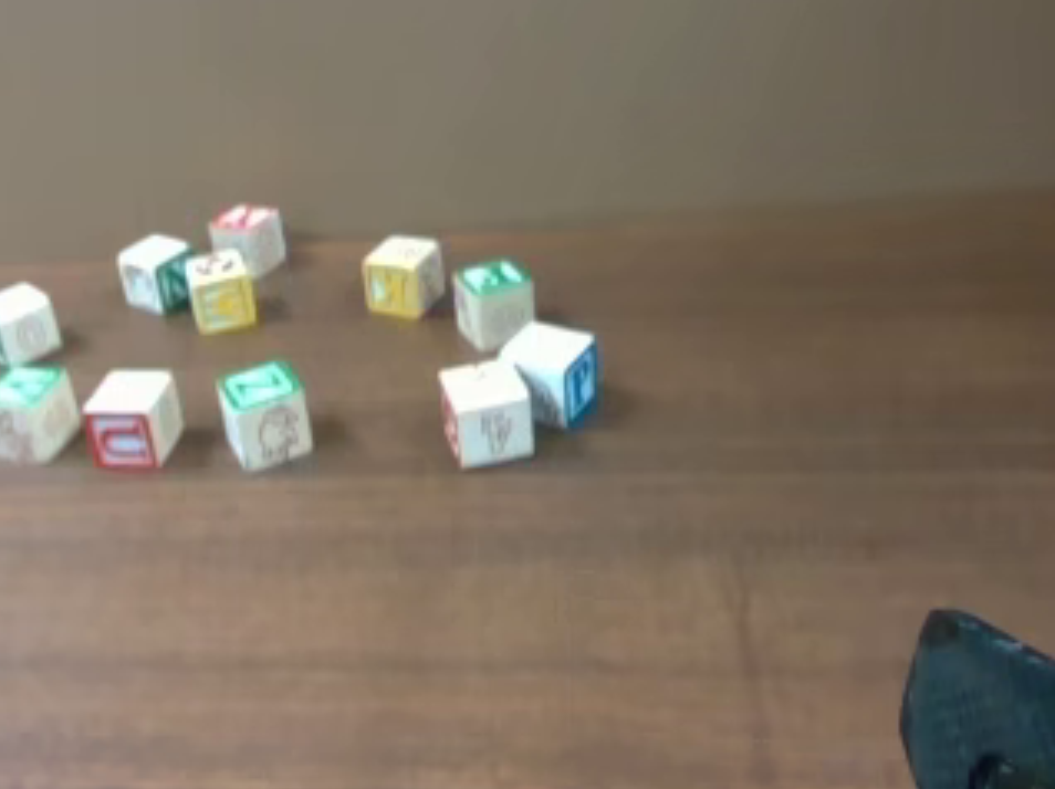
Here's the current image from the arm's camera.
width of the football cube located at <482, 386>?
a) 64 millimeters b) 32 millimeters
b

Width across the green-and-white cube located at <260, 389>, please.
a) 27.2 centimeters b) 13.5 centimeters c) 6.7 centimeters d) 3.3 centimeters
d

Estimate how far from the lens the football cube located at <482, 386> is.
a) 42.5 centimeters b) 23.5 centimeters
a

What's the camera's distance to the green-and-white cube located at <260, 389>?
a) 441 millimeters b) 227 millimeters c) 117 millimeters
a

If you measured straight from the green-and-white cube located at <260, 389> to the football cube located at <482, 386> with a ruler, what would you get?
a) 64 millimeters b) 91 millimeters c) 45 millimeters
b

